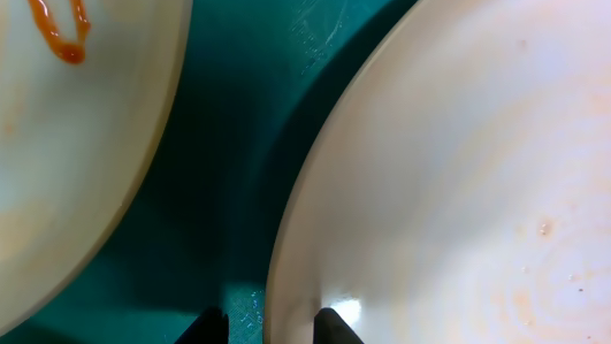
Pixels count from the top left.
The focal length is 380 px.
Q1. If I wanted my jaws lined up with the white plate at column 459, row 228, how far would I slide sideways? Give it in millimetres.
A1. 52 millimetres to the right, roughly.

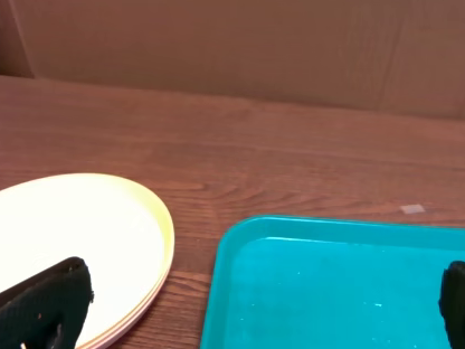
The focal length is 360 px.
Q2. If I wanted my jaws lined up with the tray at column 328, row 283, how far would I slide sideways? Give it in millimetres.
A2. 51 millimetres to the right, roughly.

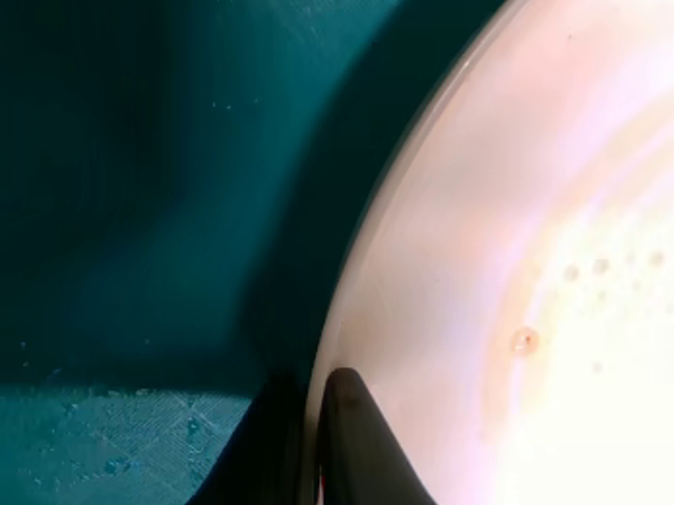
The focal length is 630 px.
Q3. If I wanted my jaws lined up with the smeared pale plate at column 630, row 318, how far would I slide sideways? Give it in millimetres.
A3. 54 millimetres to the right, roughly.

